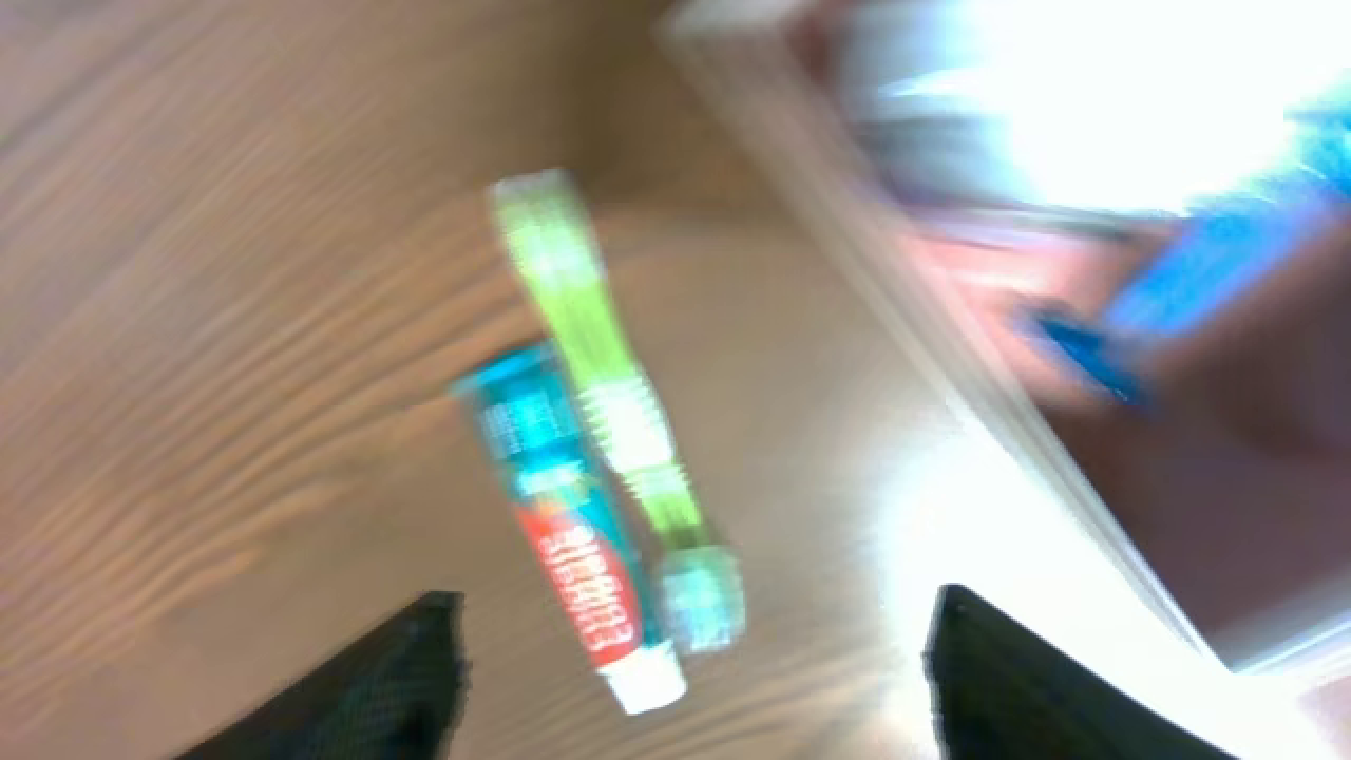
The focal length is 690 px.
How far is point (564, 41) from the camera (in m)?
0.25
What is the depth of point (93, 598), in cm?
34.1
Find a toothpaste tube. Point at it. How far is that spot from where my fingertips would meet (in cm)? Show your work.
Where the fingertips would meet: pixel (673, 623), depth ≈ 9.5 cm
Toothpaste tube: pixel (514, 389), depth ≈ 26.7 cm
Ahead = object depth - fingertip depth = 26.7 - 9.5 = 17.2 cm
Right of the fingertips ≈ -6.4 cm
Down from the fingertips ≈ -3.0 cm
Distance = sqrt(ahead^2 + right^2 + down^2) = sqrt(17.2^2 + (-6.4)^2 + (-3.0)^2) = 18.6 cm
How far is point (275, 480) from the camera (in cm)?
30.7
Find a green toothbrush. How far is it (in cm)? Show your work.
Location: (537, 203)
Opposite edges: (524, 176), (724, 646)
Size in the image = sqrt((724 - 524)^2 + (646 - 176)^2) = 511 px
Real size ≈ 19.9 cm
Distance = focal length * real size / size in the image = 690 * 19.9 / 511 = 26.9 cm
